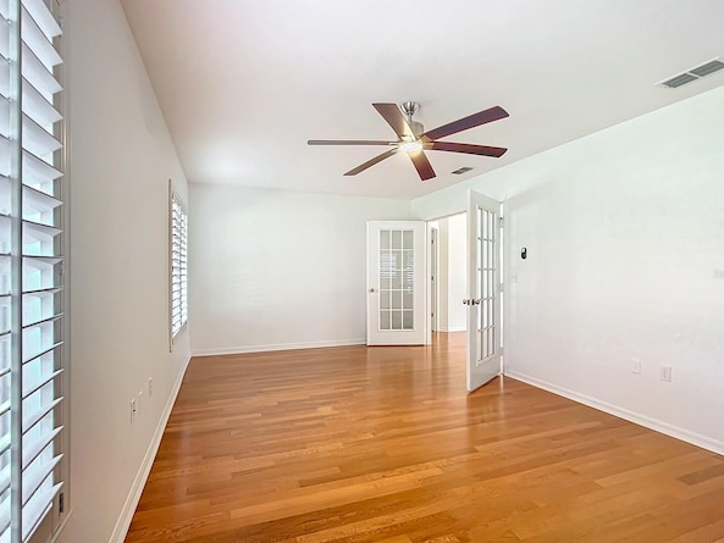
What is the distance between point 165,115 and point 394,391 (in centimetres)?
324

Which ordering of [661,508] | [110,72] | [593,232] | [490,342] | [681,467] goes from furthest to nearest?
[490,342] → [593,232] → [681,467] → [661,508] → [110,72]

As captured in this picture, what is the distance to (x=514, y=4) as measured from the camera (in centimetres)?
183

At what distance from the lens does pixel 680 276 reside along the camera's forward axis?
2917 millimetres

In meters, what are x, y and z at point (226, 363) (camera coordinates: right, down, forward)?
(-1.79, 1.21, 5.23)

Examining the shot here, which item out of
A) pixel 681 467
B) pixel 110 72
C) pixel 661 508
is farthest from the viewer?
pixel 681 467

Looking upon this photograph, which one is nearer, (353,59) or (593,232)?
(353,59)

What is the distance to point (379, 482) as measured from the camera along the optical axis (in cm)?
232

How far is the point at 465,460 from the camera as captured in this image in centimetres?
258

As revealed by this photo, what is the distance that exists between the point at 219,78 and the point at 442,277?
616 cm

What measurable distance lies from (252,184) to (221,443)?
12.6 feet

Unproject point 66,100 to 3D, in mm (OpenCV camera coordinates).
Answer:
(-901, -522, 1219)

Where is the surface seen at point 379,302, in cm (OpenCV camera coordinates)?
(28, 50, 641)

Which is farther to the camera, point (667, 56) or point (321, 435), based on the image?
point (321, 435)

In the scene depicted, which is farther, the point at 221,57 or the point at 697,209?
the point at 697,209

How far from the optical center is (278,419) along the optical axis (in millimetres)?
3308

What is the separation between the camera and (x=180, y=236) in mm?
4398

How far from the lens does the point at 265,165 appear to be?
461cm

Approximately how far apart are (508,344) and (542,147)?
7.25 ft

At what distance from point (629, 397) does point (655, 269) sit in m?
1.09

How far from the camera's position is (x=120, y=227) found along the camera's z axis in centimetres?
189

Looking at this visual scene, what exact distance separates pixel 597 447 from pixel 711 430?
0.80 meters

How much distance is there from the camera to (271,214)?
237 inches
